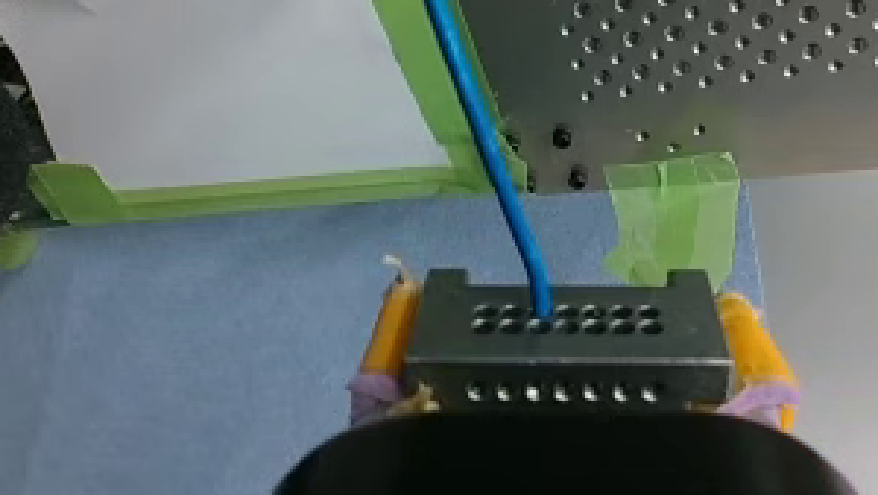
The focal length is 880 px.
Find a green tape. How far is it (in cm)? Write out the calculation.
Position in the image: (674, 197)
Edge pixels: (618, 221), (736, 221)
Apparent size = 736 - 618 = 118 px
Physical size: about 6.9 cm
Distance from the camera = focal length * physical size / apparent size = 880 * 6.9 / 118 = 51.5 cm
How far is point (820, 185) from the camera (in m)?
0.655
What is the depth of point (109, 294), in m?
0.669
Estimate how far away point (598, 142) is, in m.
0.471
